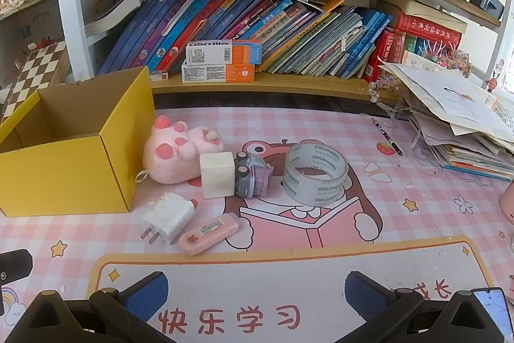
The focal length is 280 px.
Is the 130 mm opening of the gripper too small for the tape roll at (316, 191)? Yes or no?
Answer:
No.
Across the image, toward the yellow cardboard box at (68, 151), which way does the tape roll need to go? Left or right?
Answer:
left
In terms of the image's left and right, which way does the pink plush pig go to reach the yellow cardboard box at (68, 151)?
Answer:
left
